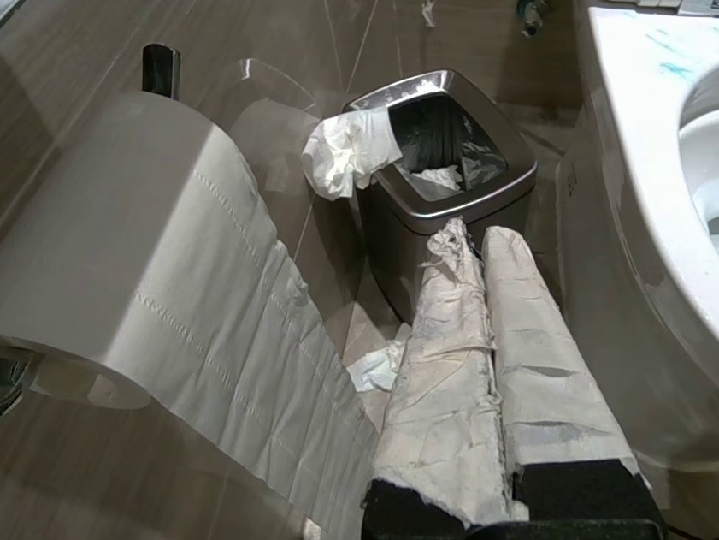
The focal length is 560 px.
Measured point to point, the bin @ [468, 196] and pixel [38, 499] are 45.8 cm apart.
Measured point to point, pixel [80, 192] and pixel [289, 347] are 14.3 cm apart.
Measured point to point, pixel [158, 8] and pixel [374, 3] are 56.6 cm apart.
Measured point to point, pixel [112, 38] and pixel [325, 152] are 32.0 cm apart.
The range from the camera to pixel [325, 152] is 61.1 cm.
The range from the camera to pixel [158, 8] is 33.7 cm.
